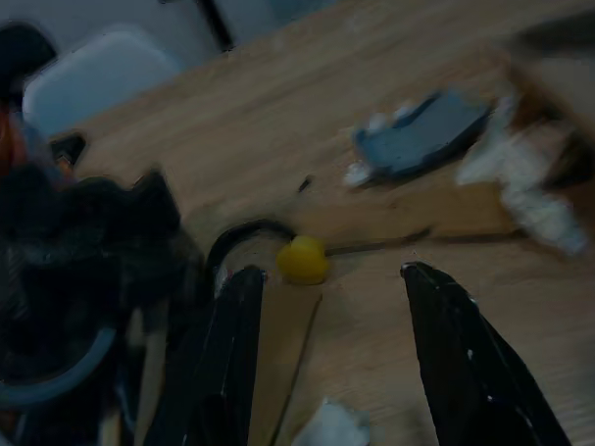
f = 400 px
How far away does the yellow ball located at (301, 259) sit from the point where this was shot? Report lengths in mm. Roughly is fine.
240

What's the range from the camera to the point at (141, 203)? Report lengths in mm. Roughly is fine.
200

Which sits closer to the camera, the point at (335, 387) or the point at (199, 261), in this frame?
point at (335, 387)

